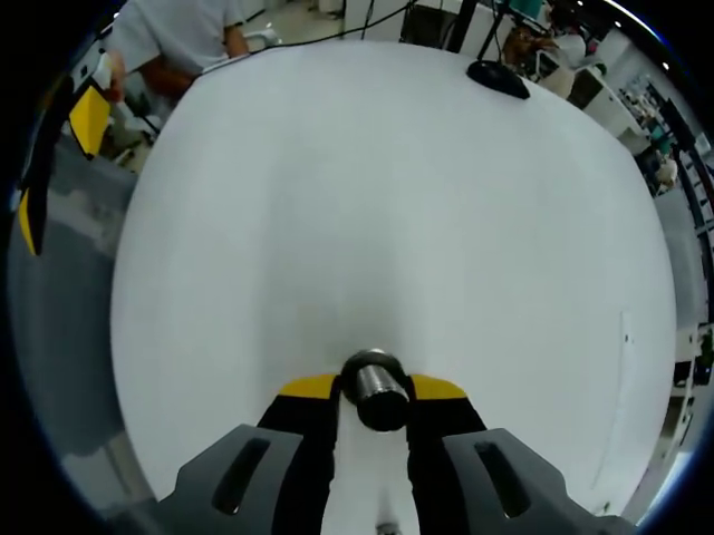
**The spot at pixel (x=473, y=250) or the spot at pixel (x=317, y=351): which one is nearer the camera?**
spot at pixel (x=317, y=351)

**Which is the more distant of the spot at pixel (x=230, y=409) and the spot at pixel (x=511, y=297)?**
spot at pixel (x=511, y=297)

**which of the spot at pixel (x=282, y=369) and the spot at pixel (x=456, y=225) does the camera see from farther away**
spot at pixel (x=456, y=225)

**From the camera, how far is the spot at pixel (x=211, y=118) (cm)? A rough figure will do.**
18

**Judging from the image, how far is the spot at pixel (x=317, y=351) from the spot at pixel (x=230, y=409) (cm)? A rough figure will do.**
8

